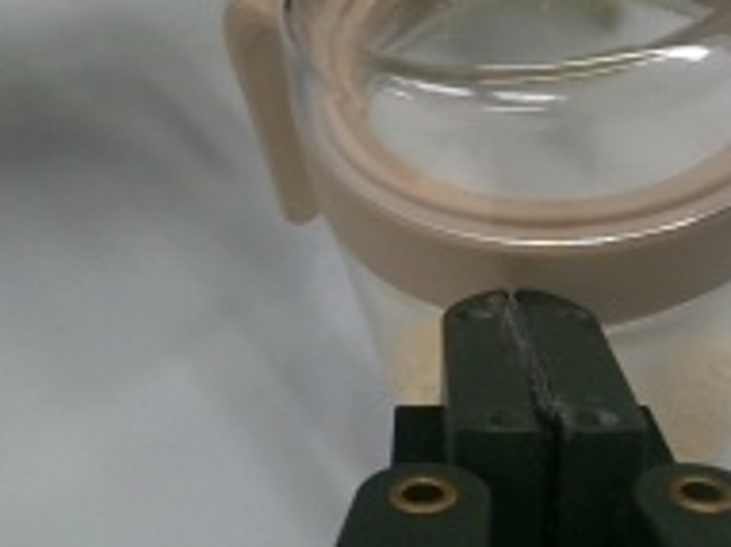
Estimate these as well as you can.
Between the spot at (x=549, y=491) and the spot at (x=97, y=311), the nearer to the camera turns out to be the spot at (x=549, y=491).
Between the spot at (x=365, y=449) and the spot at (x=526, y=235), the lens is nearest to the spot at (x=526, y=235).
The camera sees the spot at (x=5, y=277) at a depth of 0.252 m.
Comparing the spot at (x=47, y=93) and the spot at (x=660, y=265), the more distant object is the spot at (x=47, y=93).
